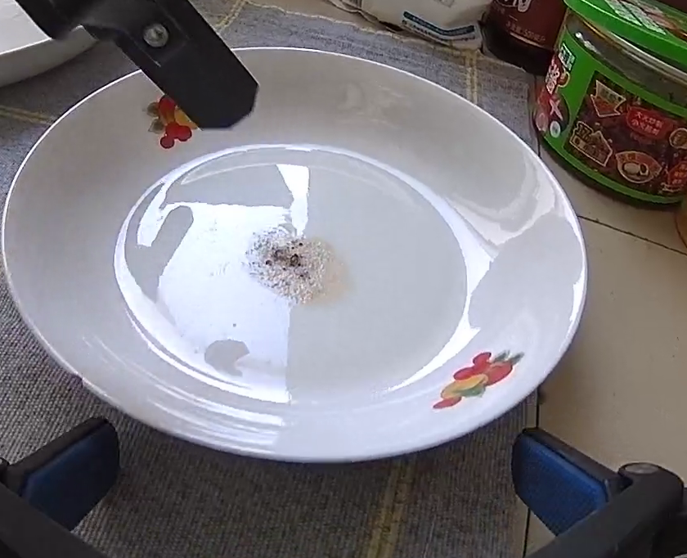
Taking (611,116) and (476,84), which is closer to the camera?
(611,116)

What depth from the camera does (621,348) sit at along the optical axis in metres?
0.20

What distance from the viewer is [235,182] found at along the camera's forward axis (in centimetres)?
22.0

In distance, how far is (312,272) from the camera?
0.20 m

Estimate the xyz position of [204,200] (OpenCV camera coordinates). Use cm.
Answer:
(-4.9, -2.8, 21.1)

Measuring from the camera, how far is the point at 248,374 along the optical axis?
0.17m

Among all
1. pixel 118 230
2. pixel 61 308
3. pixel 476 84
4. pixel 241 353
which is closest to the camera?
pixel 61 308

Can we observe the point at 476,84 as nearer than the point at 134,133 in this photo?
No

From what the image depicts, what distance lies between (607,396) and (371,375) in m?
0.08

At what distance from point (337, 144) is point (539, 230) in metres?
0.10

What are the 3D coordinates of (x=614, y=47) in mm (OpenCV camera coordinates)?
(117, -99, 230)

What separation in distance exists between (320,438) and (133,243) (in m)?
0.10

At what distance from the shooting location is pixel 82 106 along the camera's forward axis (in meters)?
0.19

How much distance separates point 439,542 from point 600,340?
103 mm

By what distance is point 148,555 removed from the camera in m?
0.13

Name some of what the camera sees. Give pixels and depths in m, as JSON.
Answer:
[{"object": "green-lidded jar", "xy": [641, 102], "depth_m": 0.234}]

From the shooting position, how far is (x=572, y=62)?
25.5 centimetres

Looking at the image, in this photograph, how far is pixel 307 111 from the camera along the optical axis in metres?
0.24
